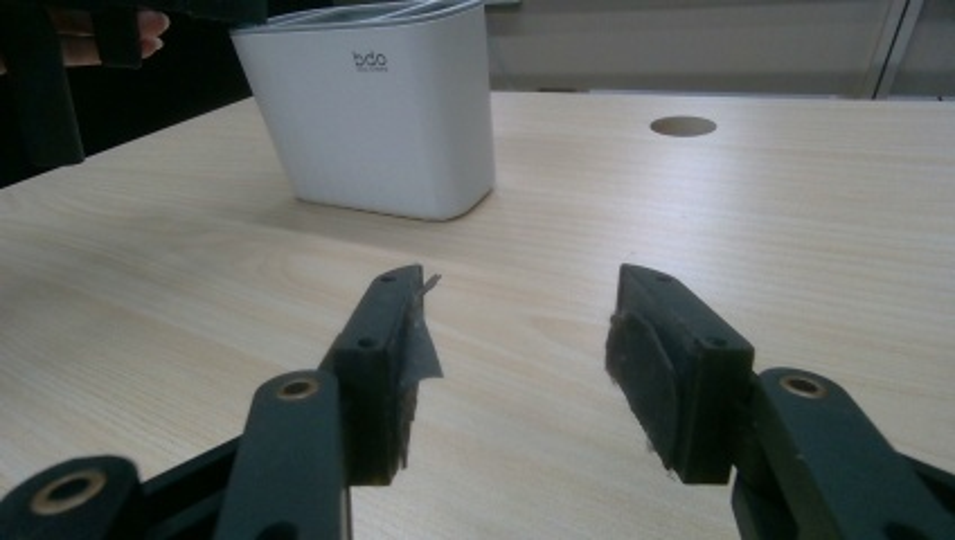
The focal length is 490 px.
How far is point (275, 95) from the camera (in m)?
0.291
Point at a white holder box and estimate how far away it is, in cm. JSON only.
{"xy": [366, 73], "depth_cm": 25.1}
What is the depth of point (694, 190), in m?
0.295
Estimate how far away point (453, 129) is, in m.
0.266
